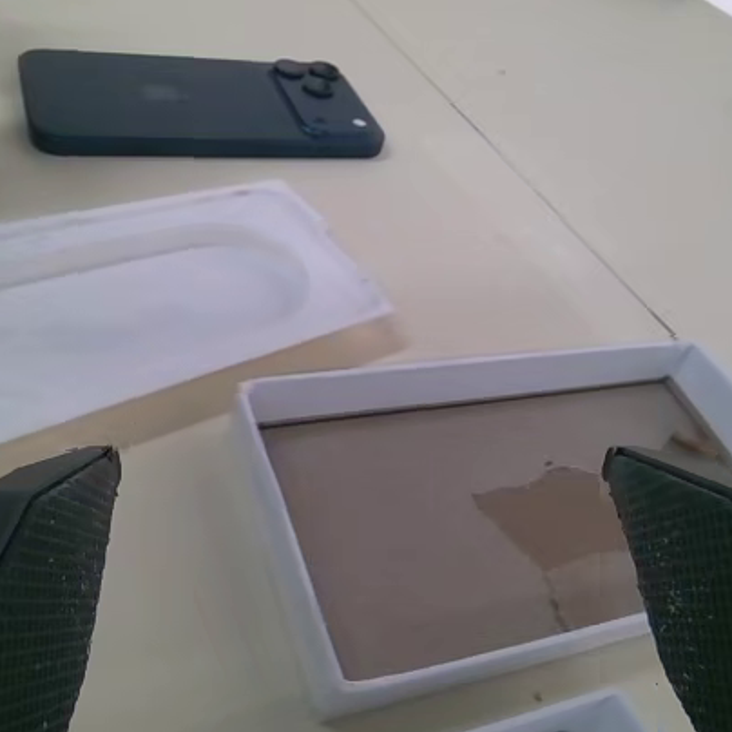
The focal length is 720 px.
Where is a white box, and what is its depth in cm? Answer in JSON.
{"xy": [336, 394], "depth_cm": 23.3}
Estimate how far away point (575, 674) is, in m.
0.197
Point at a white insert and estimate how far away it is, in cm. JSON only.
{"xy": [46, 321], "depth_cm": 24.2}
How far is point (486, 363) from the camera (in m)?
0.252
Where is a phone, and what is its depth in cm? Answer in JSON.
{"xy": [89, 104], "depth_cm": 31.6}
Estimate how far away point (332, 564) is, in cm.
20.1
